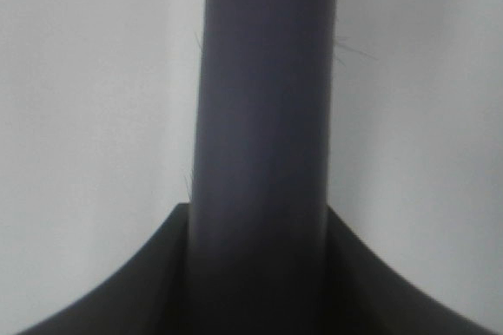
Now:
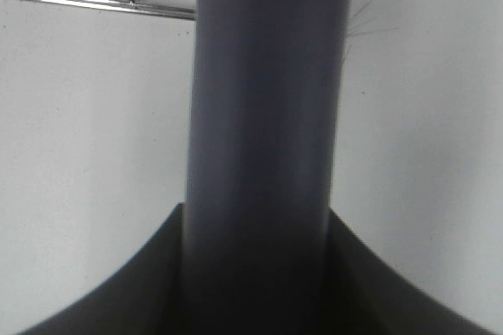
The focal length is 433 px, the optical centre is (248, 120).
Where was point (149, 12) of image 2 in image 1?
out of view
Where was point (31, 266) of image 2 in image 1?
[186, 67]
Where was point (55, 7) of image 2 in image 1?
out of view
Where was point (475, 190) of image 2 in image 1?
out of view
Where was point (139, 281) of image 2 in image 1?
on the gripper
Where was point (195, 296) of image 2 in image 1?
on the gripper
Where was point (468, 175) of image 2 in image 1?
out of view
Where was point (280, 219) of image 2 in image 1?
moved
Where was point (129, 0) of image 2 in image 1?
out of view
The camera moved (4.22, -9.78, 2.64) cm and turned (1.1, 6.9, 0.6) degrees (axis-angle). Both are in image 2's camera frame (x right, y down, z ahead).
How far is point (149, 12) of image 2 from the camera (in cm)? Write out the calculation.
Match in image 1: out of view, so can't triangulate
Estimated depth ≈ 21.8 cm
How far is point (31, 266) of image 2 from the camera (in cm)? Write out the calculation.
Match in image 1: (186, 67)
Lens distortion: small
Corrected for the turn = (186, 67) rotated by (-1.1, -6.9, -0.6) degrees = (131, 75)
Parallax in y = 75 - 266 = -191 px
Pixels from centre = 75 - 120 = -45 px
Depth = (focal length × move down - pixels from centre × move ahead) / parallax = (433 × (-9.78) - (-45) × 2.64) / (-191) = (-4234.74 - (-118.8)) / (-191) = -4115.94 / (-191) = 21.5 cm
